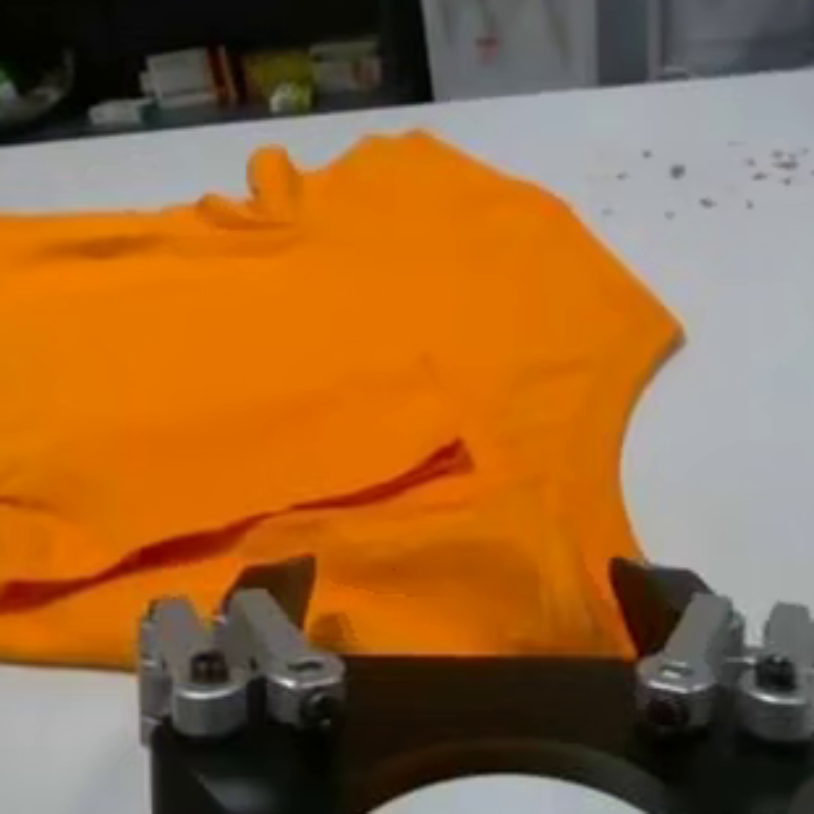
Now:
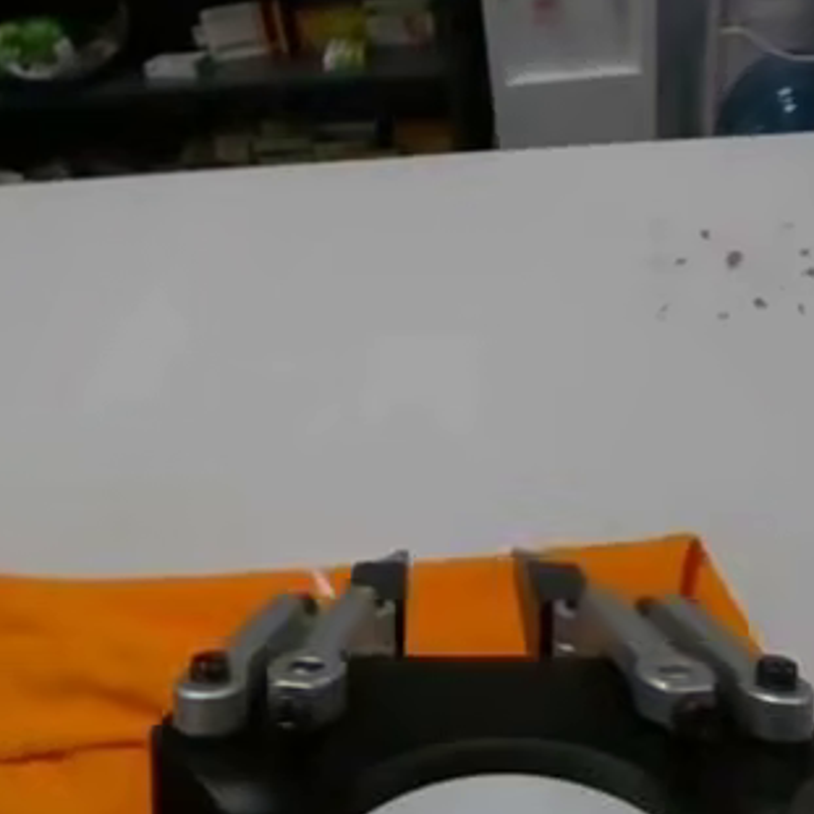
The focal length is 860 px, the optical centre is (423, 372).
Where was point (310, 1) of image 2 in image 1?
[257, 48]
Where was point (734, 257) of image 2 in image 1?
[677, 170]
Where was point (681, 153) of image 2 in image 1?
[623, 97]
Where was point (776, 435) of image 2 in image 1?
[732, 311]
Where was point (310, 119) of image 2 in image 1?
hidden
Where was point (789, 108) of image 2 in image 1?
hidden
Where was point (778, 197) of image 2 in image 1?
[723, 124]
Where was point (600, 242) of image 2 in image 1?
[539, 166]
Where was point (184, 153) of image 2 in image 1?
hidden
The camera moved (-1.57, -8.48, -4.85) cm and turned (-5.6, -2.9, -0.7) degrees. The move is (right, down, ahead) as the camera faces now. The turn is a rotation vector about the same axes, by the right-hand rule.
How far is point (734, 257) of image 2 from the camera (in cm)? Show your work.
Match in image 1: (677, 170)
Lens distortion: small
Without the rotation = (677, 170) rotated by (5.6, 2.9, 0.7) degrees = (736, 78)
Shift in y = 78 - 257 = -179 px
Pixels from centre = 78 - 372 = -294 px
Depth = (focal length * move down - pixels from centre * move ahead) / shift = (860 * (-8.48) - (-294) * (-4.85)) / (-179) = (-7292.8 - 1425.9) / (-179) = -8718.7 / (-179) = 48.7 cm
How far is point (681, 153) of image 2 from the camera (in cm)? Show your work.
Match in image 1: (623, 97)
Lens distortion: small
Without the rotation = (623, 97) rotated by (5.6, 2.9, 0.7) degrees = (682, -1)
Shift in y = -1 - 153 = -154 px
Pixels from centre = -1 - 372 = -373 px
Depth = (focal length * move down - pixels from centre * move ahead) / shift = (860 * (-8.48) - (-373) * (-4.85)) / (-154) = (-7292.8 - 1809.05) / (-154) = -9101.85 / (-154) = 59.1 cm
